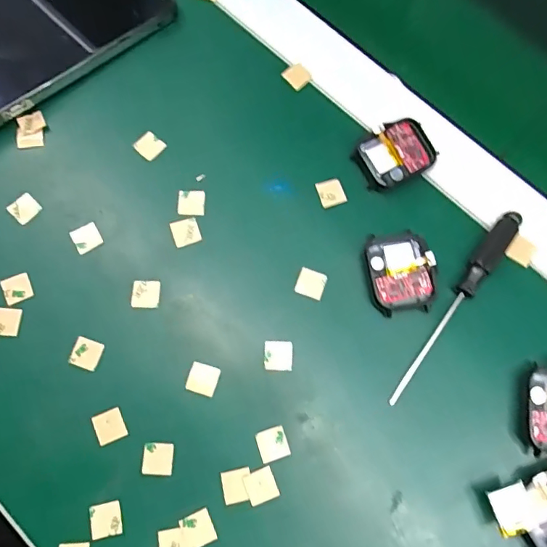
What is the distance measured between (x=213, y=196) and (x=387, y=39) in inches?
26.83

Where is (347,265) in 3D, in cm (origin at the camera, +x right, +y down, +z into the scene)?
(4.3, -0.5, 28.0)

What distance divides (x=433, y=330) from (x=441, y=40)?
2.721ft

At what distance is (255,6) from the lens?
0.347m

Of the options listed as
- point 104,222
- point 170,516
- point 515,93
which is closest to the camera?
point 170,516

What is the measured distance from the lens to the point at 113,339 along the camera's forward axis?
26.9 cm

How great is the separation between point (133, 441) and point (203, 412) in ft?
0.130

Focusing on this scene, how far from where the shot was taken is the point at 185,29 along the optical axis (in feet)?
1.063

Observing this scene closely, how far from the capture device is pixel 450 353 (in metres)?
0.269

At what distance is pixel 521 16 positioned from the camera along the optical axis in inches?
35.64

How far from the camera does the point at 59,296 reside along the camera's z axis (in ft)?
0.902

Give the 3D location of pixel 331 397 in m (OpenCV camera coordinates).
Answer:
(0.032, 0.068, 0.262)

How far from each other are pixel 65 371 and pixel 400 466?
0.622ft

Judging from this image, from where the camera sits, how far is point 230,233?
287mm

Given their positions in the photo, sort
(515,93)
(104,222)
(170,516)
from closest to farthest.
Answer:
1. (170,516)
2. (104,222)
3. (515,93)

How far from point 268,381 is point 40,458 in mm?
128

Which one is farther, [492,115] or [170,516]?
[492,115]

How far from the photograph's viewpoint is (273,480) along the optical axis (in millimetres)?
250

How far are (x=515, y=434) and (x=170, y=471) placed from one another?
7.39 inches

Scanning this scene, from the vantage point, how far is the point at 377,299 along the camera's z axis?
0.885 feet

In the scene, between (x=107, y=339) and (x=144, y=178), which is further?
(x=144, y=178)

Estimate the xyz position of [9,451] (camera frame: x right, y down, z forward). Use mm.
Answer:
(-140, 95, 255)
